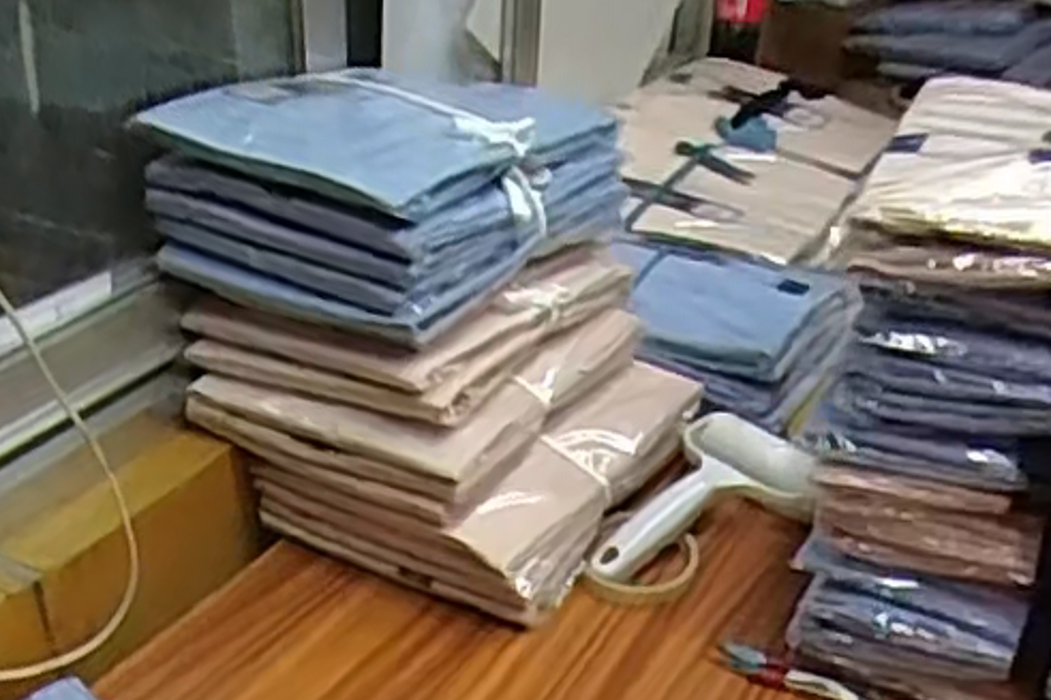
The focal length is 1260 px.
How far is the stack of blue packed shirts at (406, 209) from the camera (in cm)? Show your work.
Endpoints: (131, 128), (623, 184)
Real size ≈ 32.5 cm
Size in pixels = √((623 − 131)² + (184 − 128)²) = 495 px
Distance from the camera = focal length × real size ÷ size in pixels = 1260 × 32.5 ÷ 495 = 82.7 cm
